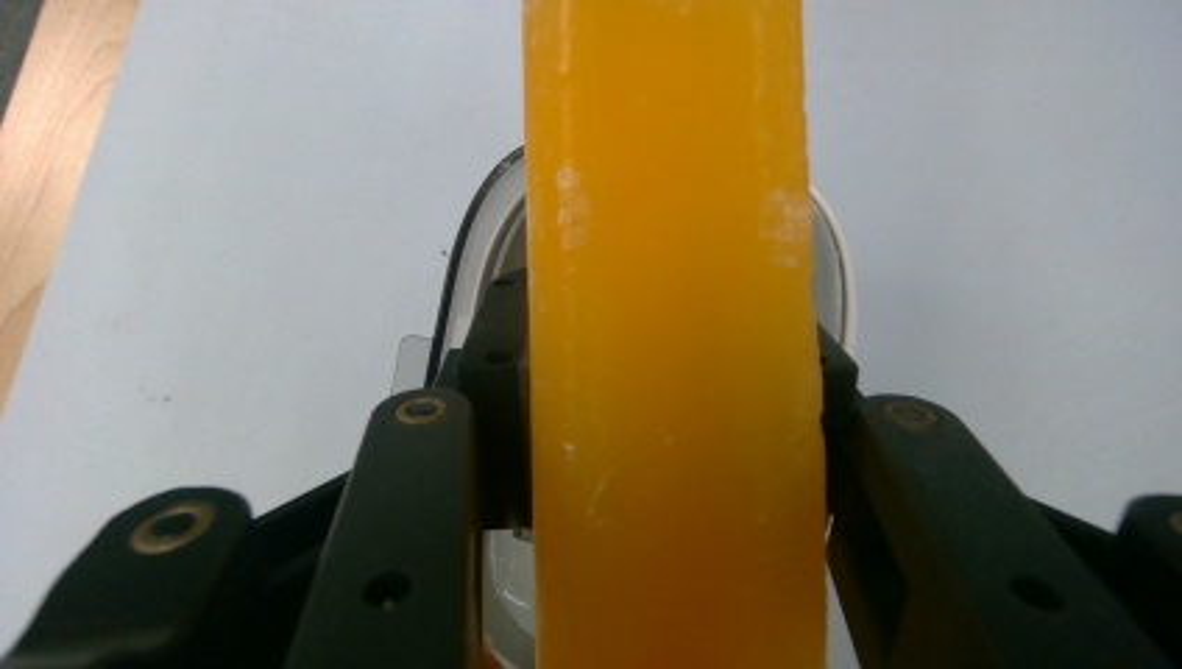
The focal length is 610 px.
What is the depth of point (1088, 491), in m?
0.16
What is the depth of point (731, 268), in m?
0.07
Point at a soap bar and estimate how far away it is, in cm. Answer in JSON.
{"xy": [676, 369], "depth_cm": 7.2}
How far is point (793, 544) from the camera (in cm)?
7.3
